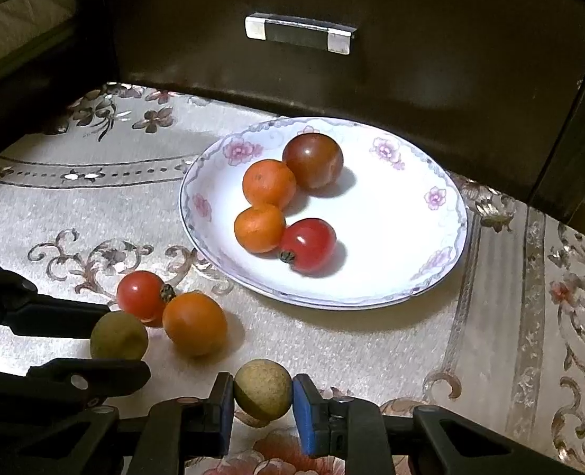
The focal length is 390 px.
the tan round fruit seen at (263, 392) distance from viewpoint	0.132 metres
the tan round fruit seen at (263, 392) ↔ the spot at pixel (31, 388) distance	0.080 metres
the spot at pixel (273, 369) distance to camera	0.138 metres
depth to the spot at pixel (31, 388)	0.090 metres
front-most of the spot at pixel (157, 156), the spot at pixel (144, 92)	the spot at pixel (157, 156)
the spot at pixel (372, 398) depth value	0.181 metres
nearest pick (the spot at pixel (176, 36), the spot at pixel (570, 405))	the spot at pixel (570, 405)
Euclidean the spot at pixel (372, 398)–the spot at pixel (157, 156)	0.253 metres
